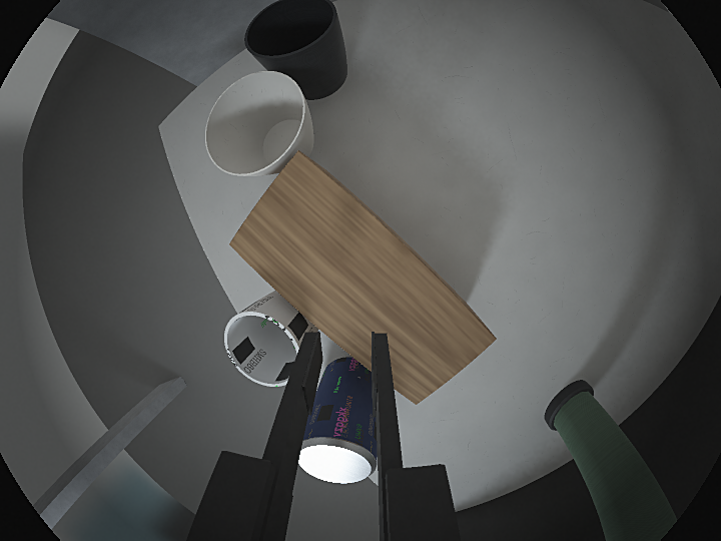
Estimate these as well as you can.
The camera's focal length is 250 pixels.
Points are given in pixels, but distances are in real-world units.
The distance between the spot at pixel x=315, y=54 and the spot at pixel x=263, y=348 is 24.2 cm.
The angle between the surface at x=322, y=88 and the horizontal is 85°.
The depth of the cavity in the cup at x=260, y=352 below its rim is 8.9 cm.
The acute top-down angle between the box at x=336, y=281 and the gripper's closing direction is 43°.
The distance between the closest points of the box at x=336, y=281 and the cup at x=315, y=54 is 7.2 cm.
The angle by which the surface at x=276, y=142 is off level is 0°.
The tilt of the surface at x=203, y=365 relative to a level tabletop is 0°.
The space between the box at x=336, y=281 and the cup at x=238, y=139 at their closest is 0.6 cm.
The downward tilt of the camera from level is 76°.
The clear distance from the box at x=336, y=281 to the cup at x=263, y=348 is 0.7 cm.
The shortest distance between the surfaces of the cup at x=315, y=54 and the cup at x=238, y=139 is 0.5 cm.
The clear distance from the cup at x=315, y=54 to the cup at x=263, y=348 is 17.7 cm.
